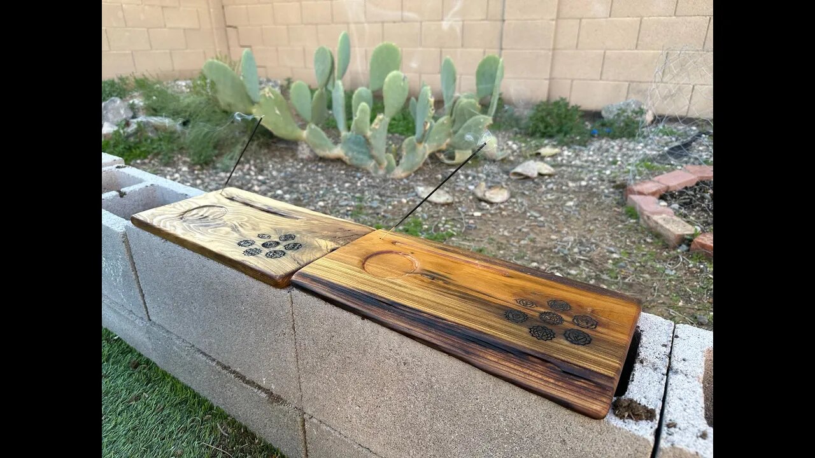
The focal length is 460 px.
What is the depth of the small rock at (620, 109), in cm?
372.0
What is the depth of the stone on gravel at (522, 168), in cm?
292.4
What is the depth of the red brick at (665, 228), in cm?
212.7
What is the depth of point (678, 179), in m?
2.50
